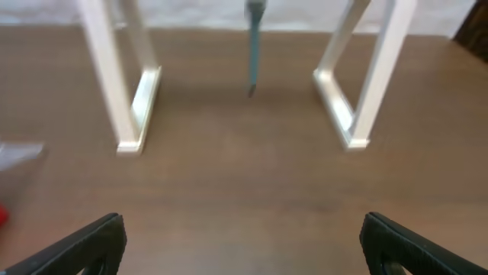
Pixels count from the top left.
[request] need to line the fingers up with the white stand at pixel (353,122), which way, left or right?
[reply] right
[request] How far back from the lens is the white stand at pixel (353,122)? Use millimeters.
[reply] 311 mm
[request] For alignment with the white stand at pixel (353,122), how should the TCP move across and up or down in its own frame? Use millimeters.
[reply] right 134 mm and down 56 mm
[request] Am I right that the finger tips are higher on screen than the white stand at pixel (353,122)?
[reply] no
